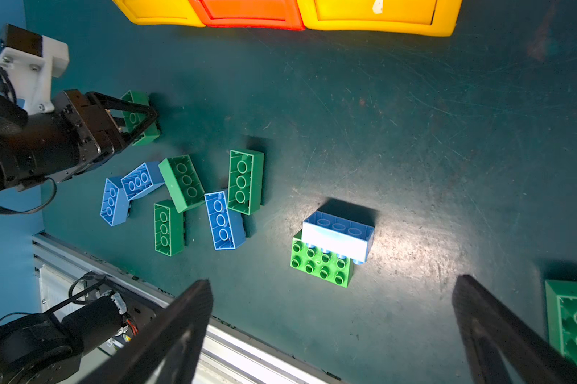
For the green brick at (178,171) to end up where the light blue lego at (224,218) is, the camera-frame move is 6.6 cm to the right, 4.9 cm down and 2.3 cm back.
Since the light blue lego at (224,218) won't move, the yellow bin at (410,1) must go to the left in the image to meet it.
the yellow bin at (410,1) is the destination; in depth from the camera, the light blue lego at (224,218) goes closer
